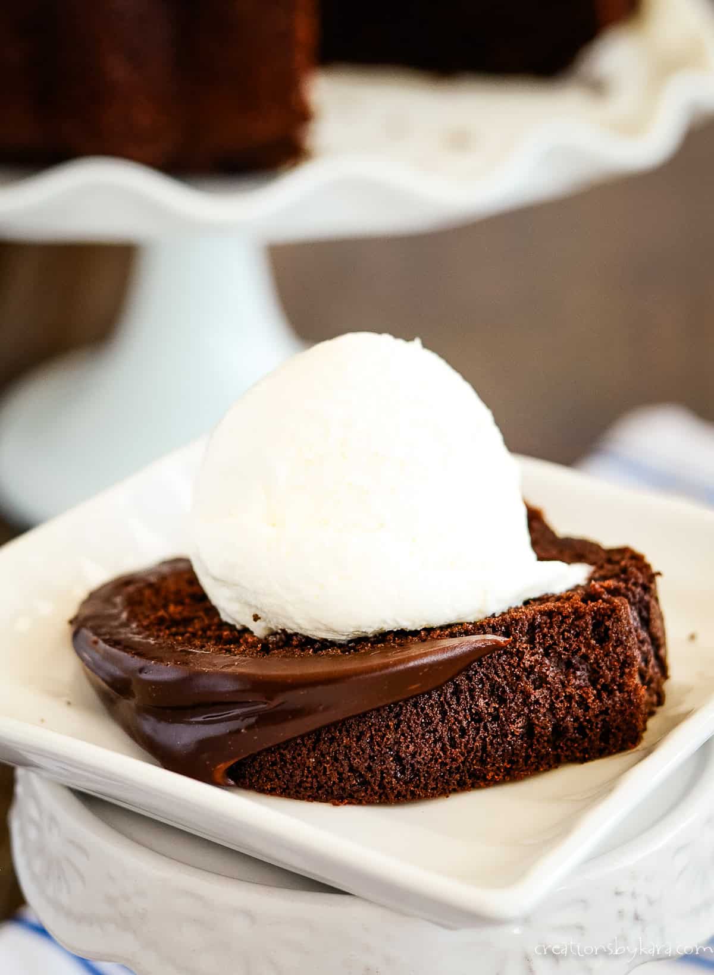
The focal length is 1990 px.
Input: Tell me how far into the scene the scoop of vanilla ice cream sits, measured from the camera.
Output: Around 0.328m.
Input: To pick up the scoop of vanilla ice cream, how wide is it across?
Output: 0.066m, roughly.
